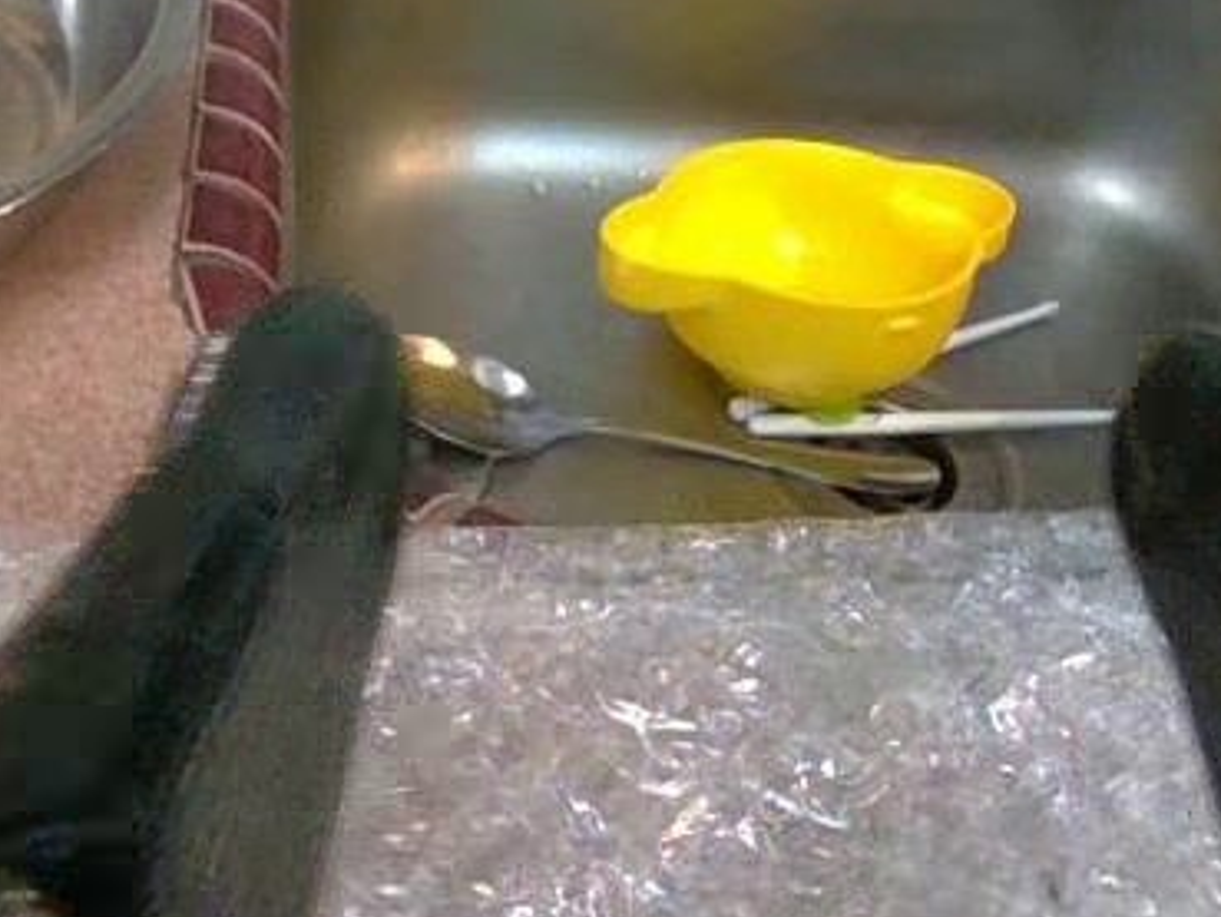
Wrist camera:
**Question:** For this image, determine the depth of the spoon.
**Answer:** 40.6 centimetres

**Question:** Jaw opening for the yellow cup?
**Answer:** 11.6 centimetres

**Question:** How far away does the yellow cup sit from the point where this was shot?
**Answer:** 44.8 centimetres

